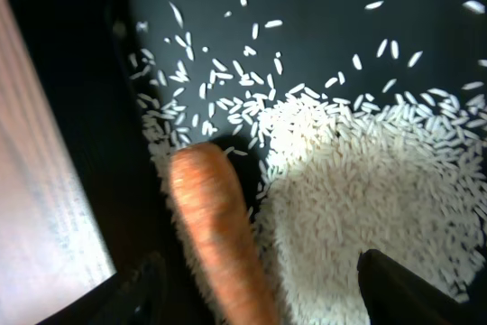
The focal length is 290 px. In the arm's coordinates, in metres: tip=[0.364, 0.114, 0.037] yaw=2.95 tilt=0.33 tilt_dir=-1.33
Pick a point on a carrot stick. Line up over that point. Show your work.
Carrot stick: at (206, 188)
Spot straight below the gripper: (270, 220)
Offset right in the picture ≈ -0.022 m
Offset up in the picture ≈ 0.020 m
Picture right, in the arm's axes = (cos(yaw), sin(yaw)) = (cos(2.95), sin(2.95)) = (-0.982, 0.190)
Picture up, in the arm's axes = (-sin(yaw), cos(yaw)) = (-0.190, -0.982)
Move = offset right · picture right + offset up · picture up = -0.022 · (-0.982, 0.190) + 0.020 · (-0.190, -0.982) = (0.018, -0.024) m
New position = tip + move = (0.364, 0.114) + (0.018, -0.024) = (0.382, 0.090) m
Length of the move = √(0.018² + (-0.024)²) = 0.030 m
Already lined up (within 0.02 m)? 0.030 ≥ 0.02, so no
